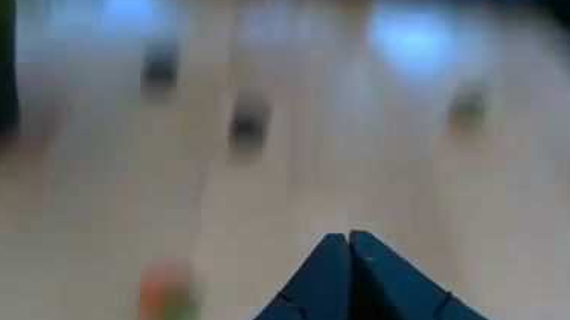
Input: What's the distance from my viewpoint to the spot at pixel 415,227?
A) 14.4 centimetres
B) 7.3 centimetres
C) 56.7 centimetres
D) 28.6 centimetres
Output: D)
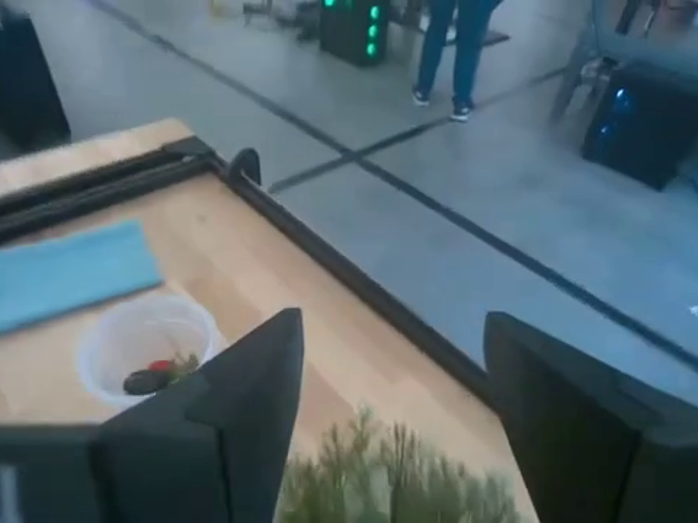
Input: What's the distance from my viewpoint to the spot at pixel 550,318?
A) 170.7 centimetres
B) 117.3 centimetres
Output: A)
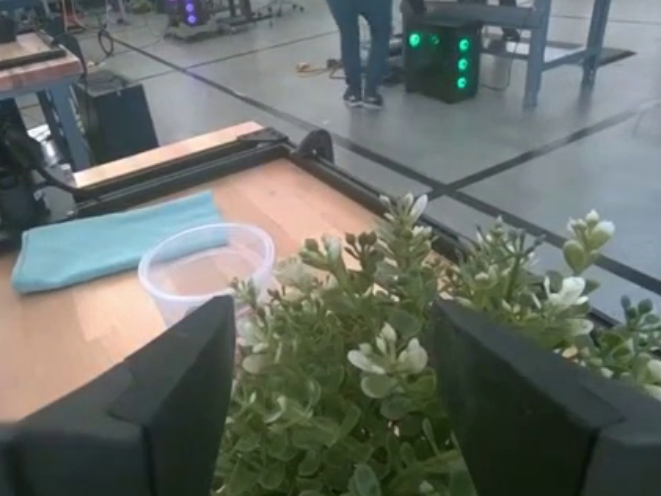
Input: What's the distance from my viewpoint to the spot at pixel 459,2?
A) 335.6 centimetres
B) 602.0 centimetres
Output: A)
